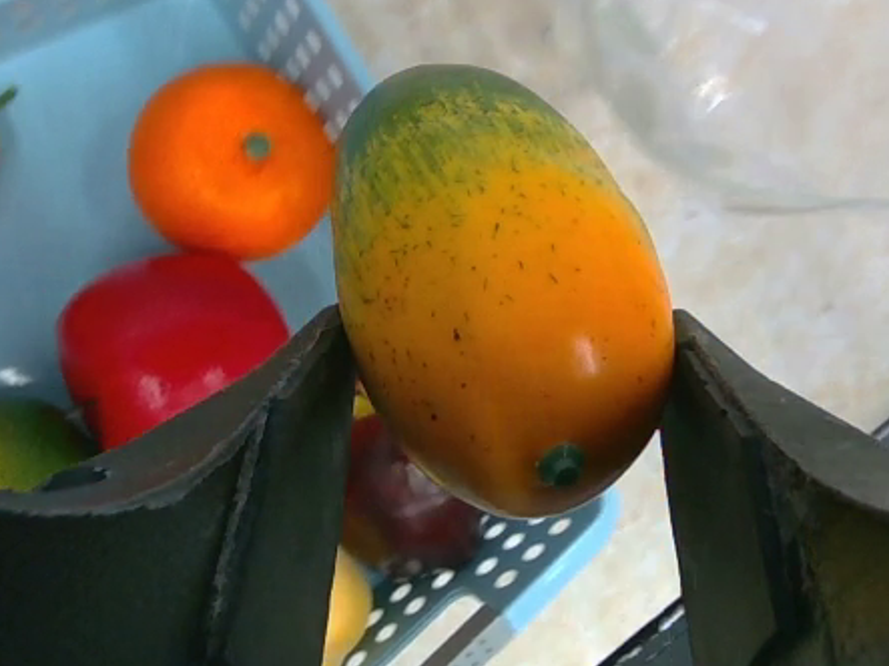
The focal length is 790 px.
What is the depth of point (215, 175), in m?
0.279
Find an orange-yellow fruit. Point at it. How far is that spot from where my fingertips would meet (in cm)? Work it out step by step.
Where the fingertips would meet: at (510, 331), depth ≈ 14.9 cm
Orange-yellow fruit: at (496, 279), depth ≈ 11.2 cm
Forward = object depth - fingertip depth = 11.2 - 14.9 = -3.7 cm
Right of the fingertips ≈ -0.2 cm
Down from the fingertips ≈ -1.2 cm
Distance = √(forward² + right² + down²) = √((-3.7)² + (-0.2)² + (-1.2)²) = 3.9 cm
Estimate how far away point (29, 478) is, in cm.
23.7
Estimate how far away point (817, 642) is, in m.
0.069
